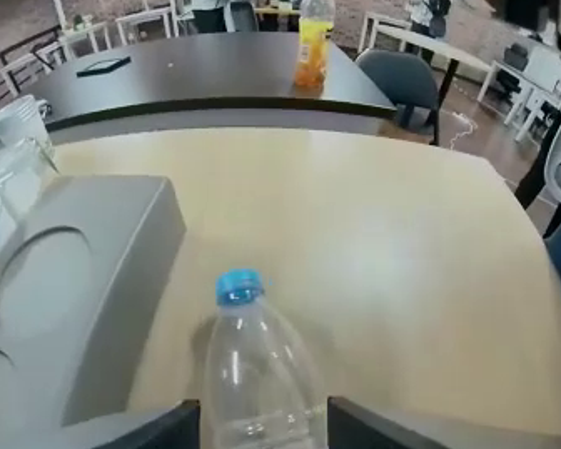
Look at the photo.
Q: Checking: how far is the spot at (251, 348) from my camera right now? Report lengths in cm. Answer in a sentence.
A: The z-distance from the camera to the spot at (251, 348) is 14 cm.
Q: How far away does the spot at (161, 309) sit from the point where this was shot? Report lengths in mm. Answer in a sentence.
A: Looking through the camera, the spot at (161, 309) is about 174 mm away.
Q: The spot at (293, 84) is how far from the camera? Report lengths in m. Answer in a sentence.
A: Along the camera's viewing axis, the spot at (293, 84) is 0.53 m out.
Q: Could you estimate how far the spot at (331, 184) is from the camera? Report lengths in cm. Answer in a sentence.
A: In this image, the depth of the spot at (331, 184) is roughly 30 cm.
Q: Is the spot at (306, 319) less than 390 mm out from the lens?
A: yes
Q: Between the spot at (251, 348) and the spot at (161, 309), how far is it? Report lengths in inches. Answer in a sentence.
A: The spot at (161, 309) and the spot at (251, 348) are 3 in apart.
